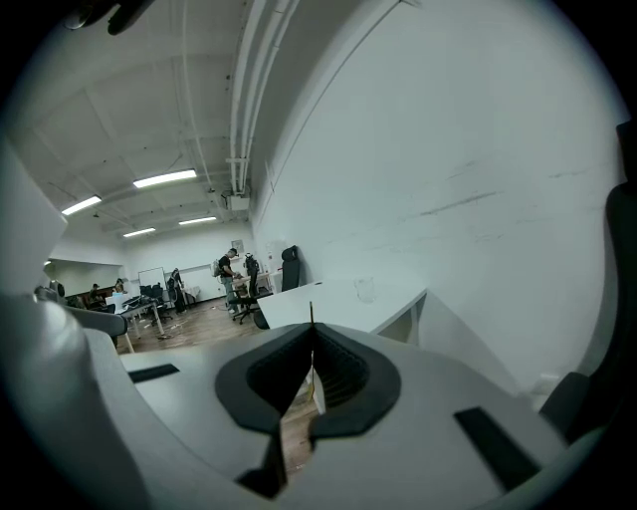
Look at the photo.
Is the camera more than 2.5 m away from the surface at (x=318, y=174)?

No.

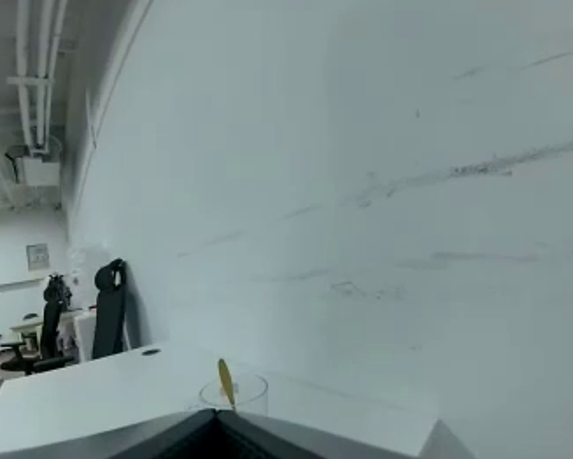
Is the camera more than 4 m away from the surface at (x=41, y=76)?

No.

